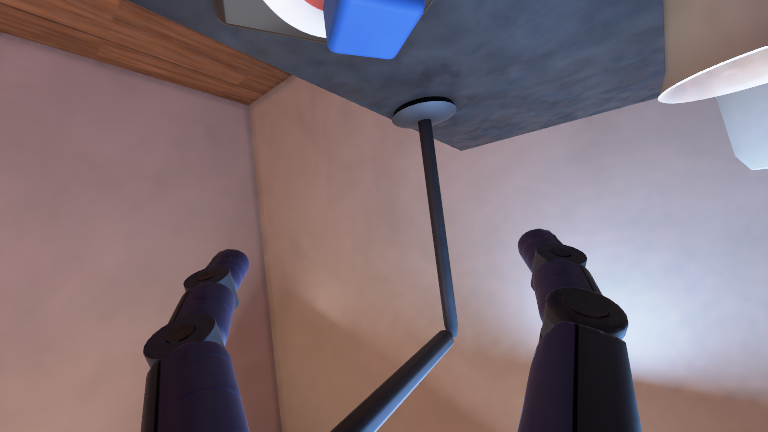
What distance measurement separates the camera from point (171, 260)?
4.469 feet

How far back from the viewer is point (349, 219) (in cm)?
131.2

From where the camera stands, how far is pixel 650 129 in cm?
69.9

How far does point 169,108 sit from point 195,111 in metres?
0.12

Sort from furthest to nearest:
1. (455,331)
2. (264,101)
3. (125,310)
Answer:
(264,101), (125,310), (455,331)

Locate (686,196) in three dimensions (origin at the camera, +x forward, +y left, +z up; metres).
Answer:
(0.666, -0.738, 0.048)

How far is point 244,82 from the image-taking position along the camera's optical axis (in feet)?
5.04

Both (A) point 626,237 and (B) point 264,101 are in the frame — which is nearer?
(A) point 626,237

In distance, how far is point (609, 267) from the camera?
0.76 meters

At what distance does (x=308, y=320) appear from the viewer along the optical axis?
1.52 metres

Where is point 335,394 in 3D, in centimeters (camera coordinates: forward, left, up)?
(141.3, 25.1, -92.3)

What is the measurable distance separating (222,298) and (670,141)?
0.99 m

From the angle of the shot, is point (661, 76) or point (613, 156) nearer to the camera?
point (661, 76)

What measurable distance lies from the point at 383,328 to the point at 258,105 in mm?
1525

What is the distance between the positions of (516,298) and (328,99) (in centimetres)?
120.6

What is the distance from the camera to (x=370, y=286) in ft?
4.11

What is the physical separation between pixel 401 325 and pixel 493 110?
96.7 cm

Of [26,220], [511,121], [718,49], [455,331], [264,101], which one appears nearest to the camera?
[718,49]

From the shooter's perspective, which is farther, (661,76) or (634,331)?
(634,331)

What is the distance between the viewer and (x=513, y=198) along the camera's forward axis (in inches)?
35.06

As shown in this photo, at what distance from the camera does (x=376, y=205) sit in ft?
3.99

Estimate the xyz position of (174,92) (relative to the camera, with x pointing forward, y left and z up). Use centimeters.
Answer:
(146.4, 112.2, 66.2)

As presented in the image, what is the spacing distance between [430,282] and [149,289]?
4.268 feet
